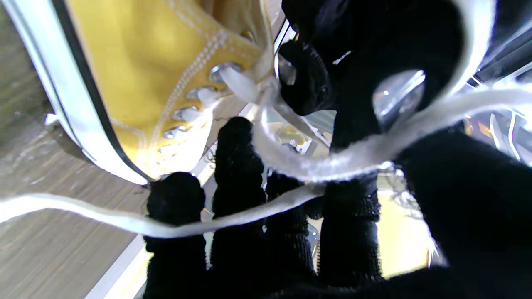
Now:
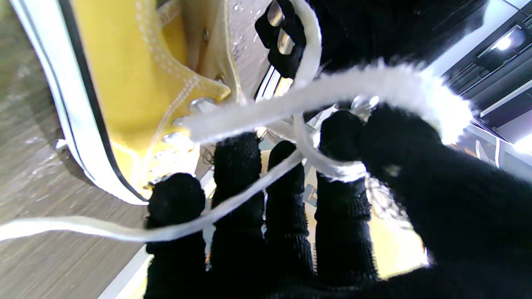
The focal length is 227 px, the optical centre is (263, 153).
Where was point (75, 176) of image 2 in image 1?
[73, 155]
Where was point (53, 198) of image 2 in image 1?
[50, 180]
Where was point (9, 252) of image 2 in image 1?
[8, 239]
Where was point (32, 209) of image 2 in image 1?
[27, 193]
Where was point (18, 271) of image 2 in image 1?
[22, 255]
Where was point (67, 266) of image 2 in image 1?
[75, 244]
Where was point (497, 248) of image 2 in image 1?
on the gripper
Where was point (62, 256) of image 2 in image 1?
[68, 236]
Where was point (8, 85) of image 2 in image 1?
out of view
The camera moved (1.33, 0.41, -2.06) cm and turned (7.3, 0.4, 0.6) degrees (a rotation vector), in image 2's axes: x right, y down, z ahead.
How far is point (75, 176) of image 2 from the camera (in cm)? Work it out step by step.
Match in image 1: (73, 155)
Lens distortion: small
With the camera's turn undone = (73, 155) rotated by (-7.3, -0.4, -0.6) degrees = (69, 186)
Parallax in y = 186 - 176 = 10 px
Pixels from centre = 186 - 153 = 33 px
Depth = (focal length * move down - pixels from centre * move ahead) / parallax = (227 * 0.41 - 33 * (-2.06)) / 10 = (93.07 - (-67.98)) / 10 = 161.05 / 10 = 16.1 cm
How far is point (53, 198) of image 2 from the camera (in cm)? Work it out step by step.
Match in image 1: (50, 180)
Lens distortion: small
With the camera's turn undone = (50, 180) rotated by (-7.3, -0.4, -0.6) degrees = (42, 213)
Parallax in y = 213 - 198 = 15 px
Pixels from centre = 213 - 153 = 60 px
Depth = (focal length * move down - pixels from centre * move ahead) / parallax = (227 * 0.41 - 60 * (-2.06)) / 15 = (93.07 - (-123.6)) / 15 = 216.67 / 15 = 14.4 cm
